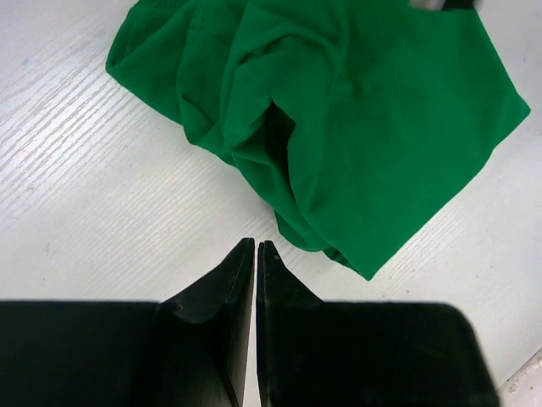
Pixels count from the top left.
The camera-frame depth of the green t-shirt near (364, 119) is 19.3 cm.
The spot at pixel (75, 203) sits 20.8 cm from the camera.
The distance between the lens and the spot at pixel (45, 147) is 19.6 cm.
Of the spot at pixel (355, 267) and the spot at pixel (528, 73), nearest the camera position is the spot at pixel (355, 267).
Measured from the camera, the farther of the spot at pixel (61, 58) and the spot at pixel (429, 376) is the spot at pixel (61, 58).
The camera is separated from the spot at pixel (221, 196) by 23.0 cm.
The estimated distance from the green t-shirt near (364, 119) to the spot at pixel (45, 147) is 19.1 cm.
